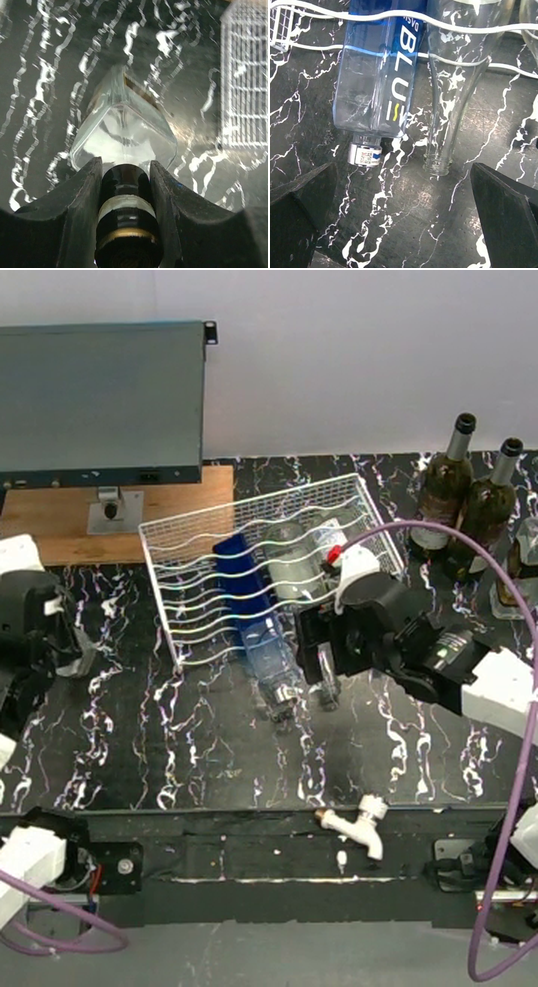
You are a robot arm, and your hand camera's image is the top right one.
Query: Tell me whether the blue bottle at pixel 379,72 is left or right of the end effector.
Result: left
Query: For this image, determine the depth of the blue bottle at pixel 379,72. No need to be exact.
Result: 9 in
